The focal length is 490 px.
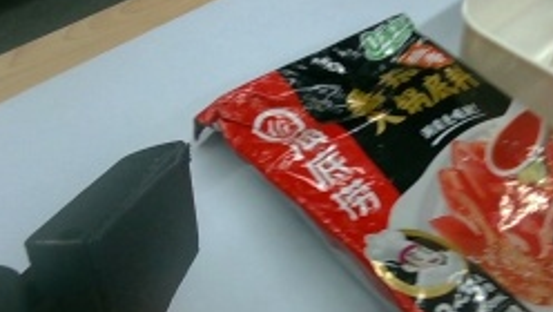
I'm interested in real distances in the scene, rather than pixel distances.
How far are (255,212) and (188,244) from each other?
15.1 centimetres

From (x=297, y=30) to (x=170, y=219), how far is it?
0.278 meters

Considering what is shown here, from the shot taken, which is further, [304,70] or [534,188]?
[304,70]

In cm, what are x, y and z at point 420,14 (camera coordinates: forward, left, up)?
(35.5, -10.7, 10.5)

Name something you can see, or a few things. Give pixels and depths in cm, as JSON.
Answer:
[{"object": "red-and-black sauce packet", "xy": [411, 192], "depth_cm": 21.4}]

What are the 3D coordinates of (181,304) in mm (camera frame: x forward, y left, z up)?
(218, 41, -66)

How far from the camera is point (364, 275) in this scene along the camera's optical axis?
0.192 m

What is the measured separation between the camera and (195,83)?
317 millimetres

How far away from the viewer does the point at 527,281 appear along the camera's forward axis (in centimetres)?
17.6

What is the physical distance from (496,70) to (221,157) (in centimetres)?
15.9

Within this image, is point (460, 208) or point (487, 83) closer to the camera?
point (460, 208)

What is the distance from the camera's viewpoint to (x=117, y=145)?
0.935 feet

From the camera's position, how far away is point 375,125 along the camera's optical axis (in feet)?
0.778

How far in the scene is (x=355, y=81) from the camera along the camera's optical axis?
267mm

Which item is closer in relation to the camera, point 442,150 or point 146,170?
point 146,170

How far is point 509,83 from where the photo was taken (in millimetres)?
254

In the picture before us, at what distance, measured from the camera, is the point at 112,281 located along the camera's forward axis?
0.074 metres

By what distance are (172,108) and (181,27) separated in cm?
8.1
